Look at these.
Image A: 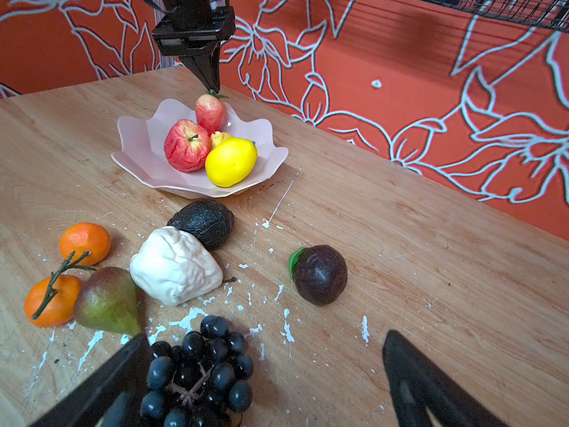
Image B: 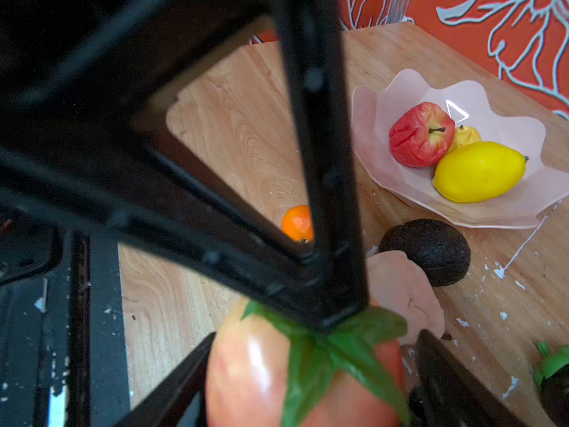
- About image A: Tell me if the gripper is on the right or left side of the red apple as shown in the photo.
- Right
